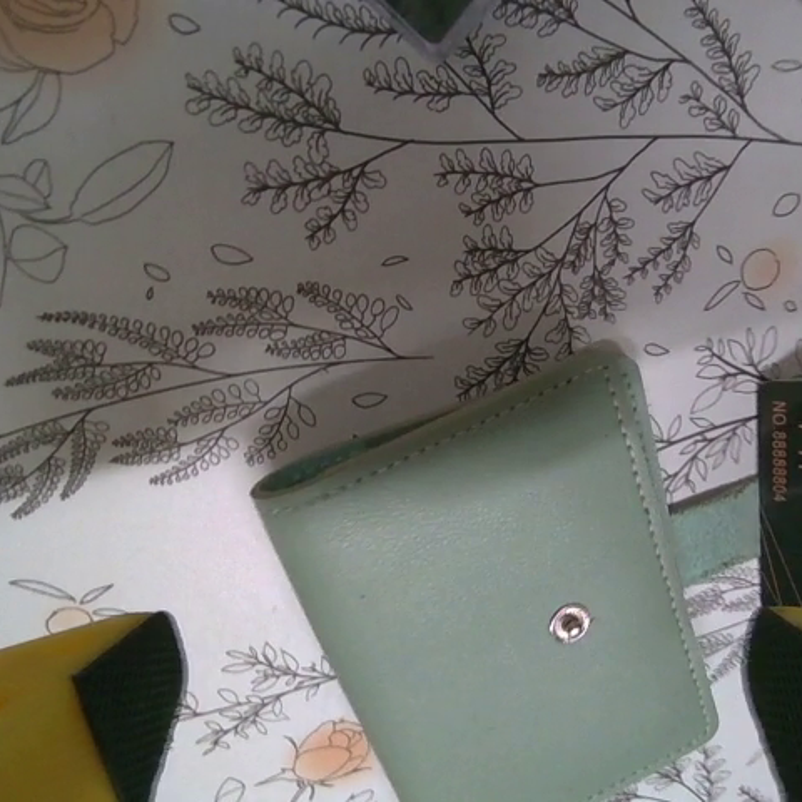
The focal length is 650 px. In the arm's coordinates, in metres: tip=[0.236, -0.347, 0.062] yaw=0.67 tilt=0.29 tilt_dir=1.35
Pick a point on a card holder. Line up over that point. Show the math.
Card holder: pixel (495, 570)
Spot straight below the gripper: (424, 544)
Offset right in the picture ~ 0.014 m
Offset up in the picture ~ -0.008 m
Picture right, in the arm's axes = (cos(yaw), sin(yaw)) = (cos(0.67), sin(0.67)) = (0.784, 0.621)
Picture up, in the arm's axes = (-sin(yaw), cos(yaw)) = (-0.621, 0.784)
Move = offset right * picture right + offset up * picture up = 0.014 * (0.784, 0.621) + (-0.008) * (-0.621, 0.784) = (0.016, 0.002) m
Target = tip + move = (0.236, -0.347) + (0.016, 0.002) = (0.252, -0.345) m
Length of the move = sqrt(0.016**2 + 0.002**2) = 0.016 m
Already lined up (within 0.02 m)? 0.016 < 0.02, so yes
